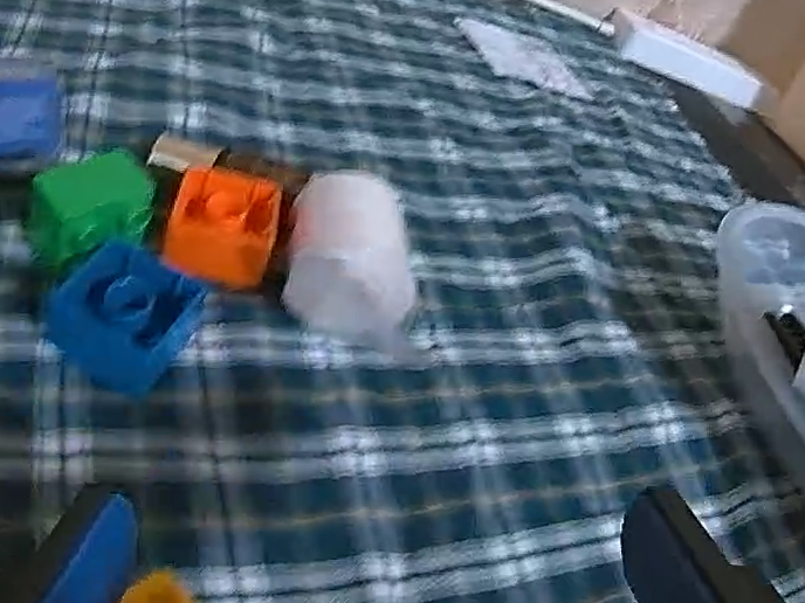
Between the claim that the orange brick near (226, 223) is further left than the white roll near (349, 264) and the claim that the white roll near (349, 264) is further left than the orange brick near (226, 223), which is correct, the second claim or the first claim? Answer: The first claim
Which way must the camera pan, right or left, for the orange brick near (226, 223) to leave the frame without ever passing the middle? Answer: Right
Seen from behind a backlit sign showing this photo, does the blue brick near (126, 314) appear to the left or right of the white roll near (349, 264)? Answer: Right
Imagine wiping the image blank with a sideways stroke beginning at the right border. Does the blue brick near (126, 314) vanish ahead of the centre point? Answer: No
To push the green brick near (91, 206) off the farther of the photo's left and right edges, which side of it do I poke, left or right? Answer: Left
